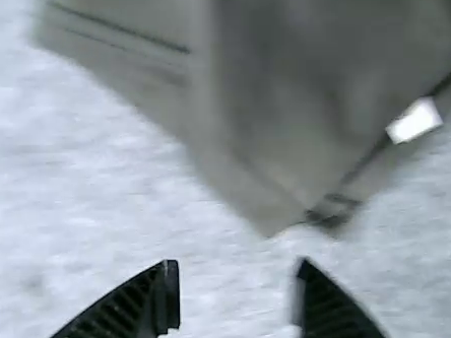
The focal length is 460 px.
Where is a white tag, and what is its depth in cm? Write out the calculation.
Position in the image: (422, 117)
Opposite edges: (406, 110), (420, 135)
Apparent size = sqrt((420 - 406)^2 + (135 - 110)^2) = 29 px
True size: about 1.1 cm
Distance = focal length * true size / apparent size = 460 * 1.1 / 29 = 17.4 cm
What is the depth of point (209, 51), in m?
0.19
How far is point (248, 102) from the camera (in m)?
0.19
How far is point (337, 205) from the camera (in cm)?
19.2
